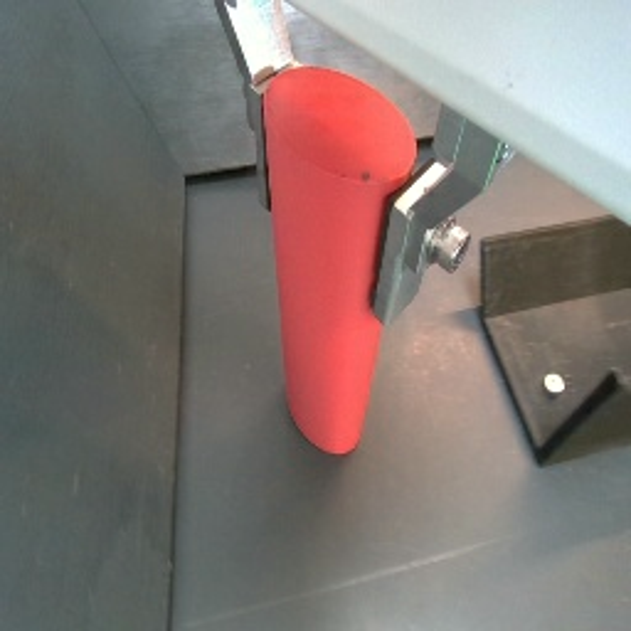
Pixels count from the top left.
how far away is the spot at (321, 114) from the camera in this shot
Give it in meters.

0.126

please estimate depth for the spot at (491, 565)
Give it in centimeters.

20.1

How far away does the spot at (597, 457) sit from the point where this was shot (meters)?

0.227

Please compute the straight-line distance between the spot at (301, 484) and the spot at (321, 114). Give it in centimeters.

15.5

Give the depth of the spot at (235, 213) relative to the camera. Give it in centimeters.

32.0

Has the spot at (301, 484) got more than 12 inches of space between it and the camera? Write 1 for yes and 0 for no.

0

